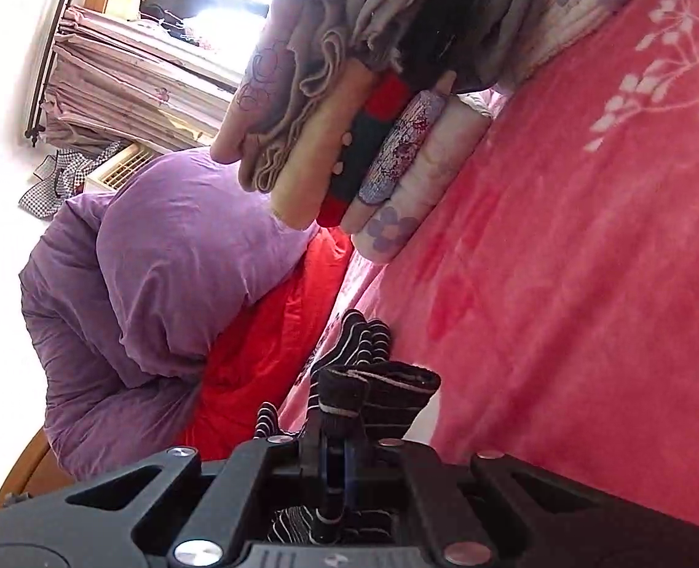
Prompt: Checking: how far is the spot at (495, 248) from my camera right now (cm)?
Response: 25.9 cm

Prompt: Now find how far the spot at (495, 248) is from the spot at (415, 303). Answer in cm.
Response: 9.4 cm

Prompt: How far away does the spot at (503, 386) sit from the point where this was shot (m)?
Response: 0.187 m

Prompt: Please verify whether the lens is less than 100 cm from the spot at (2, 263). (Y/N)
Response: N

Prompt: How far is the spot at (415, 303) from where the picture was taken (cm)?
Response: 33.9 cm

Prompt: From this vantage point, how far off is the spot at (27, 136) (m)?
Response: 2.228 m

